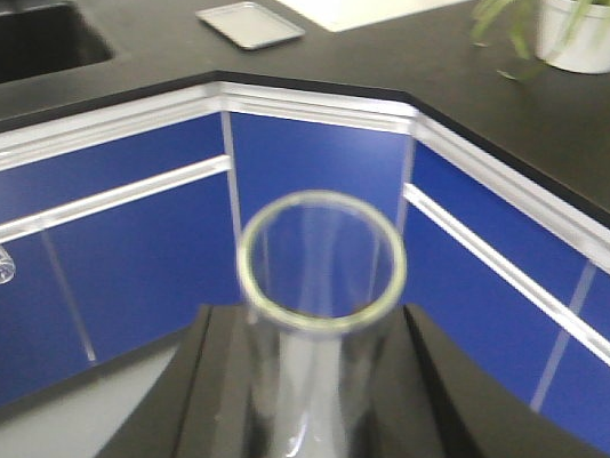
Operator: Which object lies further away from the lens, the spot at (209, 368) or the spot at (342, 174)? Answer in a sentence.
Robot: My answer is the spot at (342, 174).
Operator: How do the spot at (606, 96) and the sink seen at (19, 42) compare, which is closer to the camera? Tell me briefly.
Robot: the spot at (606, 96)
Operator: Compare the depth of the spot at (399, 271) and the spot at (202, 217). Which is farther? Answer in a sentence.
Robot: The spot at (202, 217) is the more distant one.
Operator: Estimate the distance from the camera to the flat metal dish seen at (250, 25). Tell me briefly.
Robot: Depth: 47.1 inches.
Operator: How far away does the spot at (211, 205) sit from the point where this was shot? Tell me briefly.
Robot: Roughly 49.1 inches from the viewpoint.
